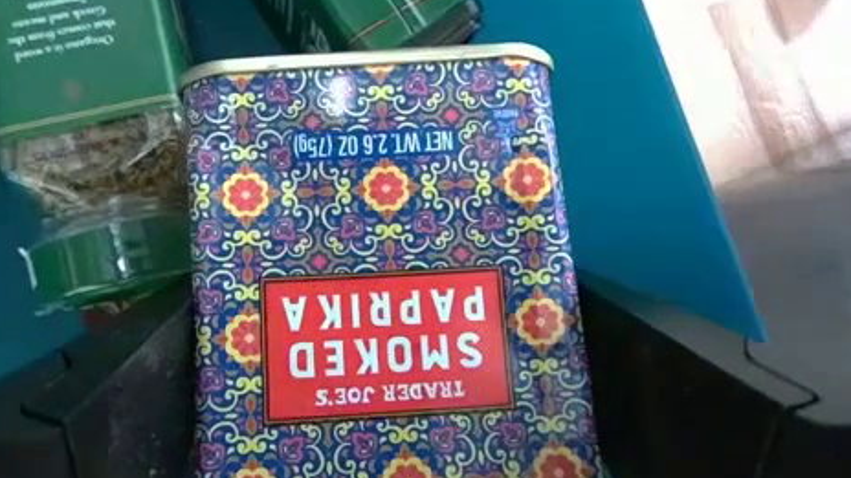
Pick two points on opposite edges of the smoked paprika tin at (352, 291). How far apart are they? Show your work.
Actual size ≈ 5.6 cm
Opposite edges: (195, 296), (574, 286)
Size in the image = √((574 − 195)² + (296 − 286)²) = 379 px
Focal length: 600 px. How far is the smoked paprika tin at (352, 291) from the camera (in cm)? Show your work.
Distance = focal length × actual size / size in the image = 600 × 5.6 / 379 = 8.9 cm
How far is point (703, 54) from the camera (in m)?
0.20
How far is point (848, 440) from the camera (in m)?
0.05
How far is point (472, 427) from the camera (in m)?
0.08
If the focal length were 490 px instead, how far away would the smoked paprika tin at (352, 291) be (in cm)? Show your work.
Distance = focal length × actual size / size in the image = 490 × 5.6 / 379 = 7.2 cm
